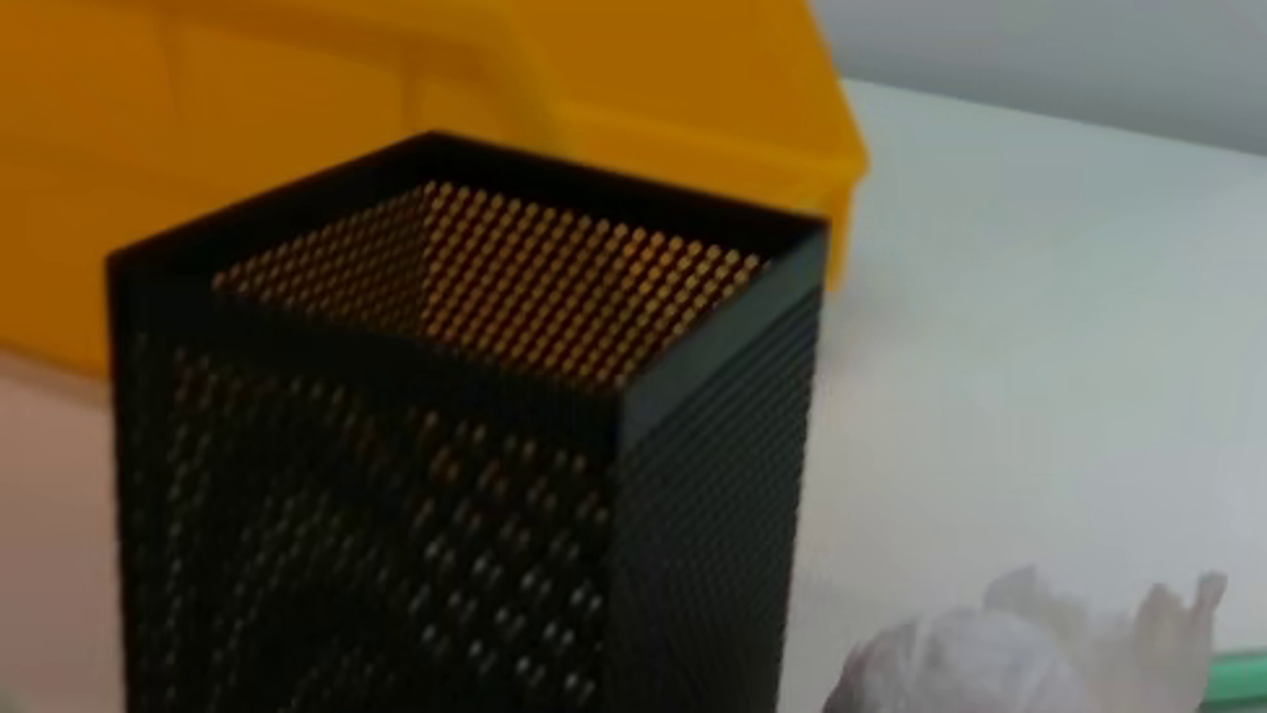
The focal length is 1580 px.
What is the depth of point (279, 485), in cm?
19.6
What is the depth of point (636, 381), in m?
0.181
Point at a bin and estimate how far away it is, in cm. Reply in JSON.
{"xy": [394, 63], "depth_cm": 32.9}
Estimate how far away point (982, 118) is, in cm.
73.6
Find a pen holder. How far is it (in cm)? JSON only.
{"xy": [466, 508], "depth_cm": 18.6}
